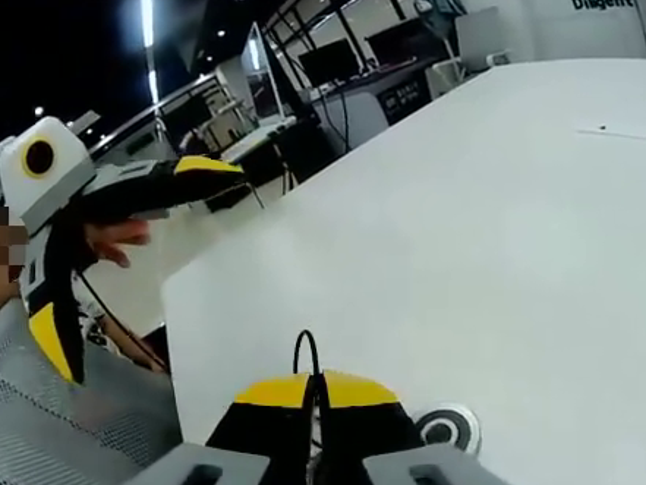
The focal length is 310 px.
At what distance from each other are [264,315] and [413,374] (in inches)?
6.85

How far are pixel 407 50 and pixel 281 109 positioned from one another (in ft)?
7.144

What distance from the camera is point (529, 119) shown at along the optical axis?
1.316 feet

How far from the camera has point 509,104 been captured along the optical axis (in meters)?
0.492

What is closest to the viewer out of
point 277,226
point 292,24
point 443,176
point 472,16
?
point 443,176

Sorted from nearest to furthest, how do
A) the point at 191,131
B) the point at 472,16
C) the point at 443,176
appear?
the point at 443,176
the point at 472,16
the point at 191,131

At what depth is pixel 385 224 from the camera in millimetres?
352

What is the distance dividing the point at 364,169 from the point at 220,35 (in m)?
4.654

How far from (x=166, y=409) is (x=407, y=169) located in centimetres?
44.5

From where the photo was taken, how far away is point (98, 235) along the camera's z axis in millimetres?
204

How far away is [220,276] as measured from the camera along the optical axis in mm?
438

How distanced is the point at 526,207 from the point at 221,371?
0.329 m

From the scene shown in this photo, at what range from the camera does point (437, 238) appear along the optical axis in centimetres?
28.7

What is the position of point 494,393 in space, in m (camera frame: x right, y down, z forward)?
(0.099, 0.087, 0.144)

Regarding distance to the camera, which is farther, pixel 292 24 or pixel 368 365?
pixel 292 24

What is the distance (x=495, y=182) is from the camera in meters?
0.313

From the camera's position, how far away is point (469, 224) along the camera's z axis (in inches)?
11.00

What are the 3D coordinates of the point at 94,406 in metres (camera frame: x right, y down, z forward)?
(-0.190, 0.144, 0.183)

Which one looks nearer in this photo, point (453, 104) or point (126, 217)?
point (126, 217)

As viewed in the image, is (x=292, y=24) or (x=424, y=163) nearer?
(x=424, y=163)

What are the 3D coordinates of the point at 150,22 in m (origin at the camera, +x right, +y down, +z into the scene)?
(-1.733, -2.223, 2.202)

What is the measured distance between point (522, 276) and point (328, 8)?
14.388ft

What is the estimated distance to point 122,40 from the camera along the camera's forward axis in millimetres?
2569
